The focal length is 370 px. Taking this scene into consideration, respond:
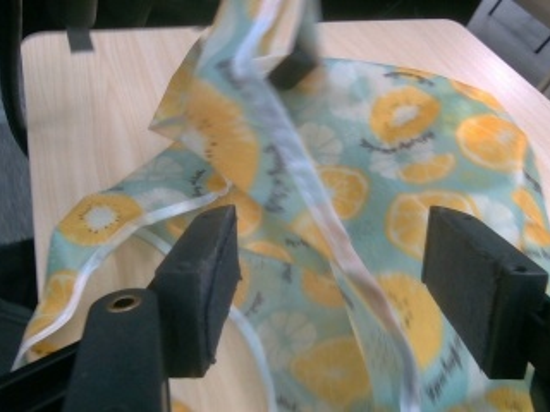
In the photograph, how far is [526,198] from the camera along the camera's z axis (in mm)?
193

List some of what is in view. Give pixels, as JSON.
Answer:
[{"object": "raised cloth", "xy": [329, 215]}]

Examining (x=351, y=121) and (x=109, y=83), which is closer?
(x=351, y=121)

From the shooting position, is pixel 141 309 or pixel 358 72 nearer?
pixel 141 309

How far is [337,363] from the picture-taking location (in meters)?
0.21

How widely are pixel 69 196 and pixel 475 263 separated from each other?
28.9 cm

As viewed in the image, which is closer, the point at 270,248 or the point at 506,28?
the point at 270,248

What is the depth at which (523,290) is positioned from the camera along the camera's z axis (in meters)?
0.07

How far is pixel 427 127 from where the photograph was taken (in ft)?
0.78

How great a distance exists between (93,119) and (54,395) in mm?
319

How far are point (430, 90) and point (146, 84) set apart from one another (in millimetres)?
267

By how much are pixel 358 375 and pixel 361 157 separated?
133 millimetres

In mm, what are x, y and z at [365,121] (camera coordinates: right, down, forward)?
(62, -58, 252)

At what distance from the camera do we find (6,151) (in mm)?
1090

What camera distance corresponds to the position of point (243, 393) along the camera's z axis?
0.733 ft

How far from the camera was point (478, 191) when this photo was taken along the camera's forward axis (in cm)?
19.6

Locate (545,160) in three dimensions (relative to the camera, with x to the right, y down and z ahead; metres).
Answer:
(0.306, -0.052, 0.402)

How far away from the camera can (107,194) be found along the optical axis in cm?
25.7
